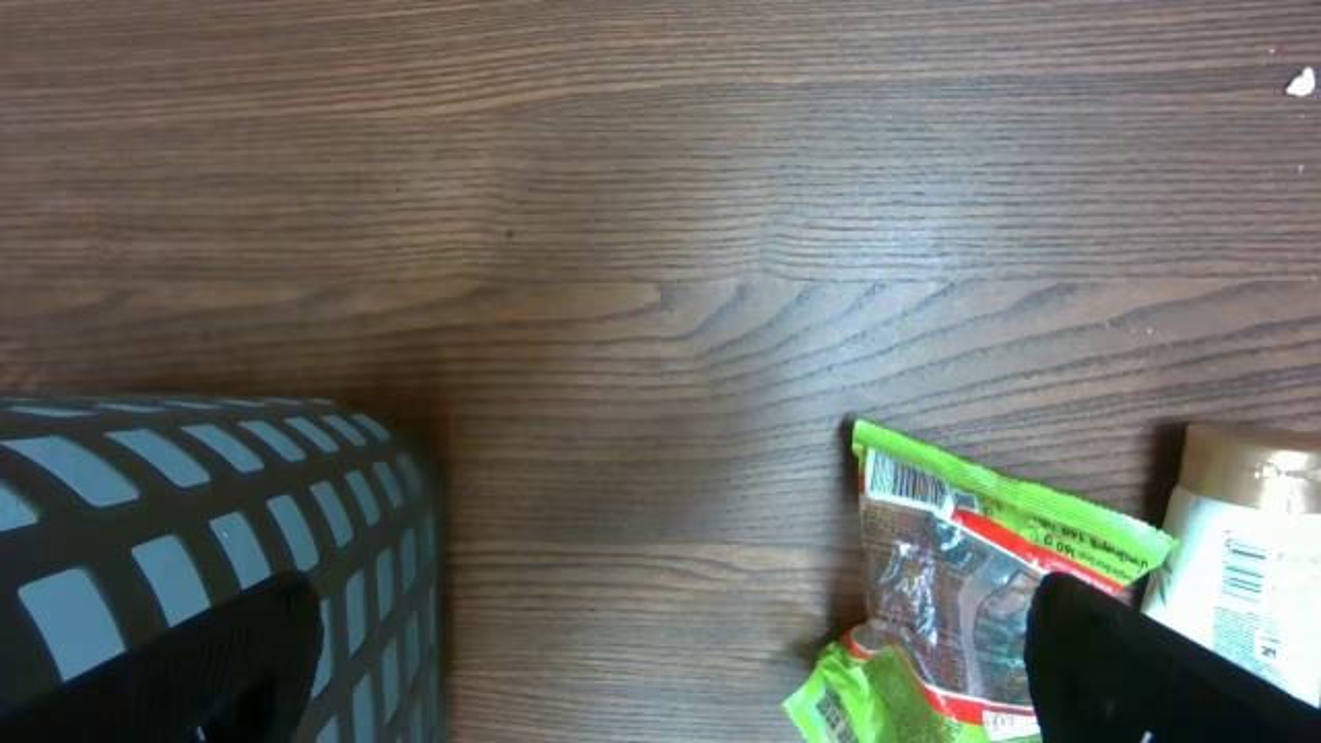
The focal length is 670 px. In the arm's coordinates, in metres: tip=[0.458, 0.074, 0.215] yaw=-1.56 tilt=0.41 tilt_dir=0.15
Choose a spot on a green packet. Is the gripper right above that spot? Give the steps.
Green packet: pixel (971, 529)
Spot straight below the gripper: (688, 422)
Offset right in the picture ~ 0.118 m
Offset up in the picture ~ -0.036 m
Picture right, in the arm's axes = (cos(yaw), sin(yaw)) = (cos(-1.56), sin(-1.56)) = (0.011, -1.000)
Picture up, in the arm's axes = (-sin(yaw), cos(yaw)) = (1.000, 0.011)
Move = offset right * picture right + offset up * picture up = 0.118 * (0.011, -1.000) + (-0.036) * (1.000, 0.011) = (-0.035, -0.118) m
Goal = tip + move = (0.458, 0.074) + (-0.035, -0.118) = (0.423, -0.044) m
Distance to move = sqrt((-0.035)**2 + (-0.118)**2) = 0.123 m
Lined up (within 0.02 m)? 0.123 >= 0.02, so no
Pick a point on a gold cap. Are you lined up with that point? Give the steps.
Gold cap: pixel (1249, 465)
Spot straight below the gripper: (688, 422)
Offset right in the picture ~ 0.223 m
Offset up in the picture ~ -0.007 m
Picture right, in the arm's axes = (cos(yaw), sin(yaw)) = (cos(-1.56), sin(-1.56)) = (0.011, -1.000)
Picture up, in the arm's axes = (-sin(yaw), cos(yaw)) = (1.000, 0.011)
Move = offset right * picture right + offset up * picture up = 0.223 * (0.011, -1.000) + (-0.007) * (1.000, 0.011) = (-0.005, -0.223) m
Goal = tip + move = (0.458, 0.074) + (-0.005, -0.223) = (0.453, -0.149) m
Distance to move = sqrt((-0.005)**2 + (-0.223)**2) = 0.223 m
Lined up (within 0.02 m)? 0.223 >= 0.02, so no
